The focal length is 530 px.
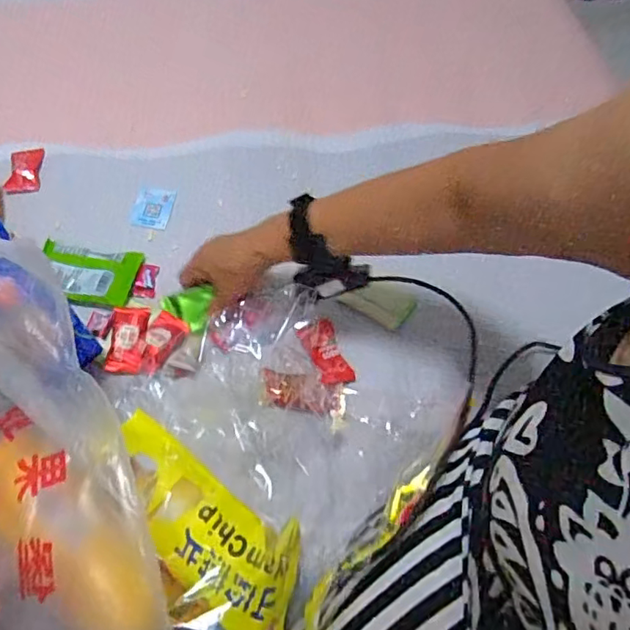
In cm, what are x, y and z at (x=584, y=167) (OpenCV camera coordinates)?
(16.0, -9.1, 33.4)

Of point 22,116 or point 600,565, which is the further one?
point 22,116

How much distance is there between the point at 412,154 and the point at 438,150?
3.6cm

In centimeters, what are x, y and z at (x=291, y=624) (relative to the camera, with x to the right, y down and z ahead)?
(-2.3, 23.7, 46.7)

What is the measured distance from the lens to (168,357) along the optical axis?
56.3cm

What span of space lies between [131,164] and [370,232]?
39.4 centimetres

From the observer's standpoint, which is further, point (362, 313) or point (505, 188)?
point (362, 313)

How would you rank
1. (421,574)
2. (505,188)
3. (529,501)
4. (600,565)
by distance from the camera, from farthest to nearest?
(421,574) > (505,188) > (529,501) > (600,565)

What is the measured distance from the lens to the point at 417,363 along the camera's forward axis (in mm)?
591

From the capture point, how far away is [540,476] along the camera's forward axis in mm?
296

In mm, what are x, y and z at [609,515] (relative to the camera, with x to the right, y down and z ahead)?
(120, 80, 259)

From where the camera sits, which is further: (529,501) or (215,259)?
(215,259)

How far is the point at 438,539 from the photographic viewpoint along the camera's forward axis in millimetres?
439

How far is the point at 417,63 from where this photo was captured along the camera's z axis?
100.5 centimetres

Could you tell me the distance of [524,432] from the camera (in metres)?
0.32

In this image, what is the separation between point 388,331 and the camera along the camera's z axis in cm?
61.2

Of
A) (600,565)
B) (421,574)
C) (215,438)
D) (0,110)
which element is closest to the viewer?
(600,565)

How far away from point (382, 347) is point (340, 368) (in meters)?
0.06

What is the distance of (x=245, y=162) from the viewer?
0.70m

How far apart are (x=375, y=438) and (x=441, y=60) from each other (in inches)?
30.93

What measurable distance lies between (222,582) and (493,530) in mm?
203

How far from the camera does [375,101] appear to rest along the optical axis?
3.474ft

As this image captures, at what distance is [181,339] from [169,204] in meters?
0.19
